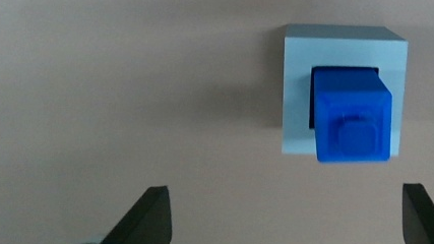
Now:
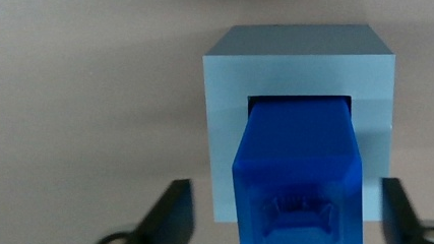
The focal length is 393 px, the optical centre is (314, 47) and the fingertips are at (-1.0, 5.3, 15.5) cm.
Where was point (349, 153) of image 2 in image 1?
[386, 91]
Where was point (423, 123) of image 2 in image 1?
[421, 100]
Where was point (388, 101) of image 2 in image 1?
[403, 72]
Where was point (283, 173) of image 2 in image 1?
[348, 100]
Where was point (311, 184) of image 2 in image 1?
[364, 107]
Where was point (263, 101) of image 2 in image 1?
[322, 69]
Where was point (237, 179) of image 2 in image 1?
[320, 104]
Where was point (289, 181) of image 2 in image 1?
[351, 104]
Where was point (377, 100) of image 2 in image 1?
[396, 70]
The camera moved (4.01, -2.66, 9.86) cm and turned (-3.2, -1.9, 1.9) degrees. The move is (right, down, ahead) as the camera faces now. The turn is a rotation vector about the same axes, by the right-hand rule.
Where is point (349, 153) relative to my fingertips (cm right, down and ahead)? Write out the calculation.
In image 1: (386, 91)
Lens distortion: small
Corrected for the turn = (386, 91) rotated by (3.2, 1.9, -1.9) degrees = (400, 66)
Parallax in y = 66 − 153 = -87 px
Pixels from centre = 66 − 47 = 19 px
Depth = (focal length × move down − pixels from centre × move ahead) ÷ parallax = (393 × (-2.66) − 19 × 9.86) ÷ (-87) = (-1045.38 − 187.34) ÷ (-87) = -1232.72 ÷ (-87) = 14.2 cm
Right of the camera = (x − centre x) × depth ÷ focal length = (349 − 314) × 14.2 ÷ 393 = 1.3 cm
Down from the camera = (y − centre y) × depth ÷ focal length = (153 − 47) × 14.2 ÷ 393 = 3.8 cm
From the fingertips = (right, down, depth) − fingertips = (1.3, 3.8, 14.2) − (-1.0, 5.3, 15.5) = (2.3, -1.5, -1.3) cm
Is that point where the fingertips would close? maybe
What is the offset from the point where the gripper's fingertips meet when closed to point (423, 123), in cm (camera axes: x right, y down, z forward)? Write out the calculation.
In image 1: (421, 100)
Lens distortion: small
Corrected for the turn = (421, 100) rotated by (3.2, 1.9, -1.9) degrees = (436, 74)
Parallax in y = 74 − 123 = -49 px
Pixels from centre = 74 − 47 = 27 px
Depth = (focal length × move down − pixels from centre × move ahead) ÷ parallax = (393 × (-2.66) − 27 × 9.86) ÷ (-49) = (-1045.38 − 266.22) ÷ (-49) = -1311.6 ÷ (-49) = 26.8 cm
Right of the camera = (x − centre x) × depth ÷ focal length = (423 − 314) × 26.8 ÷ 393 = 7.4 cm
Down from the camera = (y − centre y) × depth ÷ focal length = (123 − 47) × 26.8 ÷ 393 = 5.2 cm
From the fingertips = (right, down, depth) − fingertips = (7.4, 5.2, 26.8) − (-1.0, 5.3, 15.5) = (8.4, -0.1, 11.3) cm
Is that point where the fingertips would close? no
